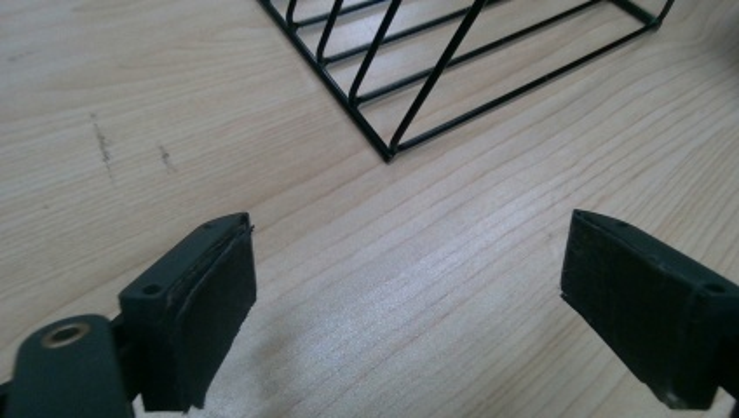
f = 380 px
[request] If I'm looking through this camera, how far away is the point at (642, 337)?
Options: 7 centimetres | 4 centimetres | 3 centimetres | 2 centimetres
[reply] 7 centimetres
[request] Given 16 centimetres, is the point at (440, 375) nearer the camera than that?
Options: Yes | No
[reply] Yes
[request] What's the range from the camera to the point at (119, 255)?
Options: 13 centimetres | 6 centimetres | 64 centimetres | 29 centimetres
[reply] 13 centimetres
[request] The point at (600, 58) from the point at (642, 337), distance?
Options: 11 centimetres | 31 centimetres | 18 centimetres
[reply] 18 centimetres
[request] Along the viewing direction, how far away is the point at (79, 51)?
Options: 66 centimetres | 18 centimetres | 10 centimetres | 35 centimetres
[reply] 18 centimetres
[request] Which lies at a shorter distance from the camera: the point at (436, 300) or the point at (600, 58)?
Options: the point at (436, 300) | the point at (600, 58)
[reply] the point at (436, 300)
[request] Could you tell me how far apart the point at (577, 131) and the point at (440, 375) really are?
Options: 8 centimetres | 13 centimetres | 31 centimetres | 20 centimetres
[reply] 13 centimetres
